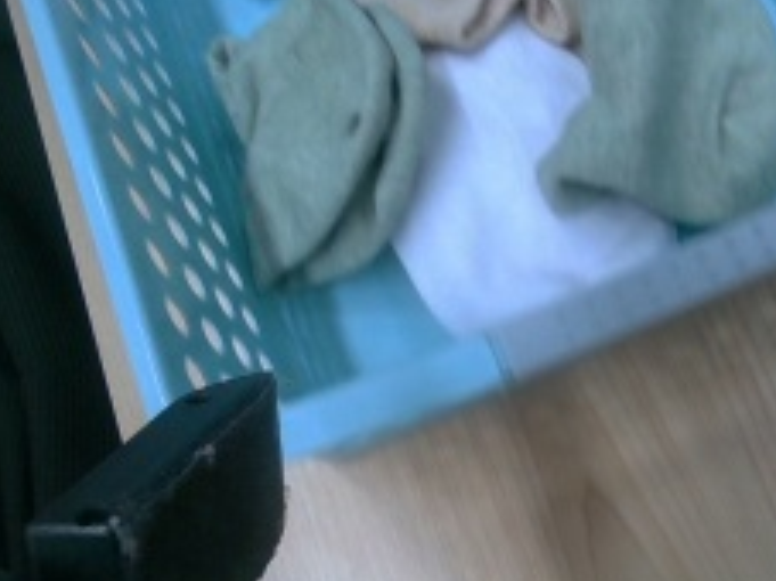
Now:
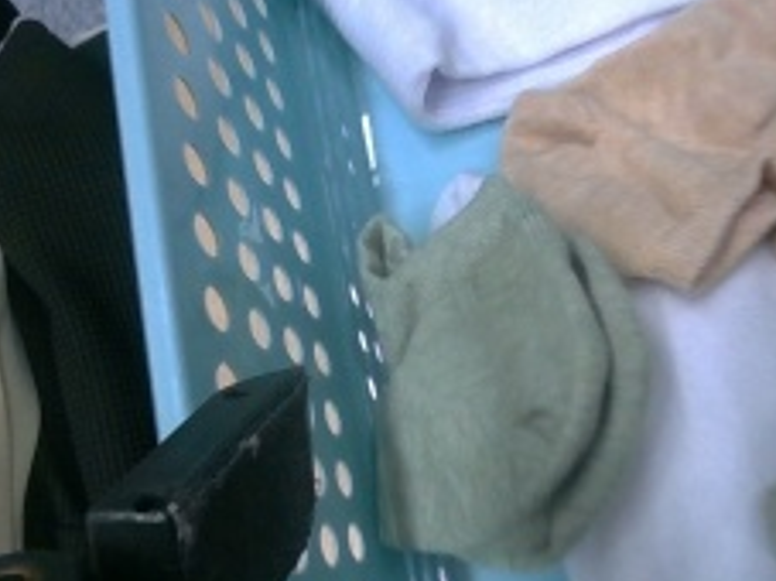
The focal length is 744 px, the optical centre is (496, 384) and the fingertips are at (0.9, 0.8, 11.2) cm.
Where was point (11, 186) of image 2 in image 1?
out of view
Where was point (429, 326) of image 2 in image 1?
[268, 97]
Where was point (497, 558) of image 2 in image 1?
[345, 261]
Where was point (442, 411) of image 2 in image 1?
[287, 156]
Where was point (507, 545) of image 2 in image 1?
[352, 244]
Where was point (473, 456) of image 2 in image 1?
[314, 175]
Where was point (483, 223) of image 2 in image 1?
[298, 10]
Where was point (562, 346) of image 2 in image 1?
[365, 72]
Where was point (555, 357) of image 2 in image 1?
[361, 81]
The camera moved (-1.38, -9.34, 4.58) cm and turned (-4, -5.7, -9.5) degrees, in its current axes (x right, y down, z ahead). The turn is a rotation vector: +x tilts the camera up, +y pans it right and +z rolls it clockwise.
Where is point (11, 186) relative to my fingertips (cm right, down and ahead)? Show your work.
Match in image 1: out of view, so can't triangulate
Estimated depth ≈ 24.0 cm
Right of the camera ≈ -15.8 cm
Down from the camera ≈ -6.5 cm
From the fingertips = (right, down, depth) - fingertips = (-15.8, -6.5, 24.0) - (0.9, 0.8, 11.2) = (-16.7, -7.3, 12.8) cm
Is that point where the fingertips would close? no
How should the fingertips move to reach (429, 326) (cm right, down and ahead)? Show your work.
Match in image 1: (268, 97)
Lens distortion: small
Corrected for the turn = (268, 97) rotated by (4, 5.7, 9.5) degrees = (395, 15)
Shift in y = 15 - 326 = -311 px
Pixels from centre = 15 - 384 = -369 px
Depth = (focal length × move down - pixels from centre × move ahead) / shift = (744 × (-9.34) - (-369) × 4.58) / (-311) = (-6948.96 - (-1690.02)) / (-311) = -5258.94 / (-311) = 16.9 cm
Right of the camera = (x - centre x) × depth / focal length = (429 - 496) × 16.9 / 744 = -1.5 cm
Down from the camera = (y - centre y) × depth / focal length = (326 - 384) × 16.9 / 744 = -1.3 cm
From the fingertips = (right, down, depth) - fingertips = (-1.5, -1.3, 16.9) - (0.9, 0.8, 11.2) = (-2.4, -2.1, 5.7) cm
Is that point where the fingertips would close? no
